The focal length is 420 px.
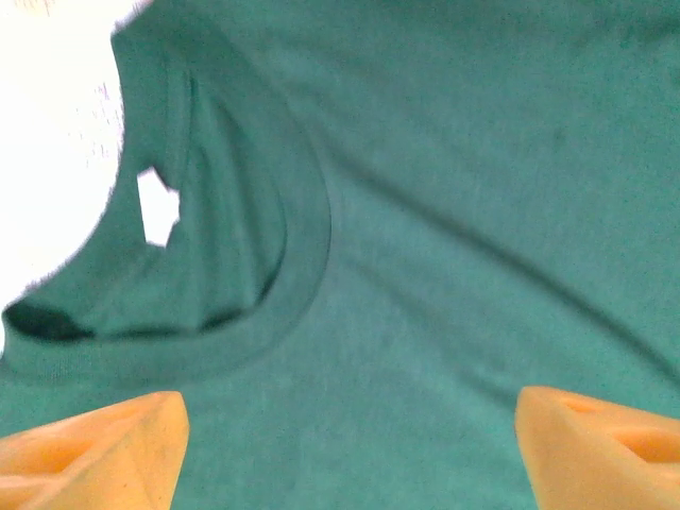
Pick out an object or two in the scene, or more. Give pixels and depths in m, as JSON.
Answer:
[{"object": "collar", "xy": [308, 266], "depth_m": 0.222}]

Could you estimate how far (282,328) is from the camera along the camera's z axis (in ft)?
0.740

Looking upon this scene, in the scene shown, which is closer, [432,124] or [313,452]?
[432,124]

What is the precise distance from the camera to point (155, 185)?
0.677ft

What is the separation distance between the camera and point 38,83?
0.193m

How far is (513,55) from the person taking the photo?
0.715 feet

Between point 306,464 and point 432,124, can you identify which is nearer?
point 432,124

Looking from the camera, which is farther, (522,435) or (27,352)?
(27,352)

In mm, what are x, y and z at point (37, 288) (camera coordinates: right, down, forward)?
(-155, 17, 207)

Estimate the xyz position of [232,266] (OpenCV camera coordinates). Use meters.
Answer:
(-0.059, 0.005, 0.217)

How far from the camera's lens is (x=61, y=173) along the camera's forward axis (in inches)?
7.89

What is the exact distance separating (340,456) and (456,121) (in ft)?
0.656

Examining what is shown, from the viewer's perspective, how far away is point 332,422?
0.237 metres

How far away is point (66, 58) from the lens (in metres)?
0.193

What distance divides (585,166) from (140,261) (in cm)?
24.8

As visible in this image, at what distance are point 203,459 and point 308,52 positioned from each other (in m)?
0.226

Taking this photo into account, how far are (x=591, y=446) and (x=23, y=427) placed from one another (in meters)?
0.265

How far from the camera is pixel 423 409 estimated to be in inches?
9.57
